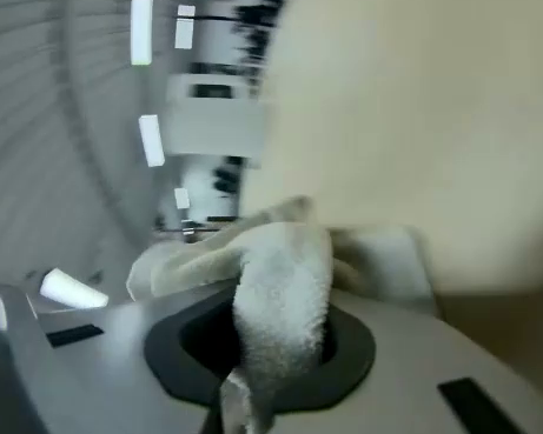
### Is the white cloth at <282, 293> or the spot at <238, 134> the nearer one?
the white cloth at <282, 293>

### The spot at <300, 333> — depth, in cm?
6.9 cm

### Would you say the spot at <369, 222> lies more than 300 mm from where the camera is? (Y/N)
N

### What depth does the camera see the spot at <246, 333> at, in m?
0.076 m

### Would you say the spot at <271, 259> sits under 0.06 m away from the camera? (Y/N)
N

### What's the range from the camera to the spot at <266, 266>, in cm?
8.5 cm

